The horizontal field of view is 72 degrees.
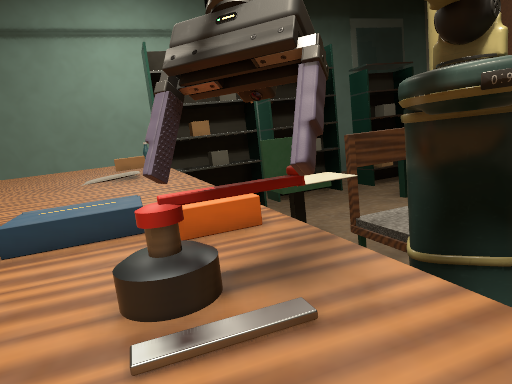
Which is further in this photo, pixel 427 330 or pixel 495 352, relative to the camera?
pixel 427 330

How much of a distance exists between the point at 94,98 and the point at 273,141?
167.93 inches

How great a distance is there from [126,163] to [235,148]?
2.460 metres

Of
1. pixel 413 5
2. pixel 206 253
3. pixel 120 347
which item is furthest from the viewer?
pixel 413 5

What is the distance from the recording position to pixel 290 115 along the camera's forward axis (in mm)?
5543

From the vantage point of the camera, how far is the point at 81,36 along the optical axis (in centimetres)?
583.9

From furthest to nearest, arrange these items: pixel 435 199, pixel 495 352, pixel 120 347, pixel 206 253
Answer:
pixel 435 199 → pixel 206 253 → pixel 120 347 → pixel 495 352

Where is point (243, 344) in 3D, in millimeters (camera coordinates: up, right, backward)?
(-109, -9, -252)

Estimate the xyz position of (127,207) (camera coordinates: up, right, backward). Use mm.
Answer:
(-27, -221, -603)

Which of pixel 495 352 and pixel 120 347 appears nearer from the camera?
pixel 495 352

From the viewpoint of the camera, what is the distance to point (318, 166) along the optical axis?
581.3 centimetres

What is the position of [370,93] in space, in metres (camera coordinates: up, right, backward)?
(1.558, 1.811, -5.561)

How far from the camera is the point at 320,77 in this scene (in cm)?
23.6

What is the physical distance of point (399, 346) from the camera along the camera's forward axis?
230mm

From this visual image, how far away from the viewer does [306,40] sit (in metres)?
0.240

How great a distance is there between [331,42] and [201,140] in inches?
167.51

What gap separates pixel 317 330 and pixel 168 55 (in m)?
0.242

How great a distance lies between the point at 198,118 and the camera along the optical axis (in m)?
4.766

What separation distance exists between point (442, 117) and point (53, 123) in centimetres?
636.2

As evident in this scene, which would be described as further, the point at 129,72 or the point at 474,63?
the point at 129,72

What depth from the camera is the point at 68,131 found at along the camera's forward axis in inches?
233.38

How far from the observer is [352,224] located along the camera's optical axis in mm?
1833

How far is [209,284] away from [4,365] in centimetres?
16.2
